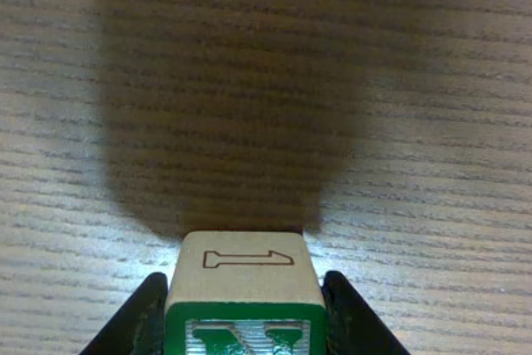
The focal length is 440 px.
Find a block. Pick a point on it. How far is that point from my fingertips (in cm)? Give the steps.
Where the fingertips would meet: pixel (231, 299), depth ~ 9.5 cm
Block: pixel (247, 308), depth ~ 7.5 cm
Ahead = object depth - fingertip depth = 7.5 - 9.5 = -2.0 cm
Right of the fingertips ~ 0.3 cm
Down from the fingertips ~ -0.6 cm
Straight-line distance = sqrt(ahead**2 + right**2 + down**2) = sqrt((-2.0)**2 + 0.3**2 + (-0.6)**2) = 2.1 cm
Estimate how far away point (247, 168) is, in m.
0.104
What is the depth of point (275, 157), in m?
0.103
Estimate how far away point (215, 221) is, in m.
0.108
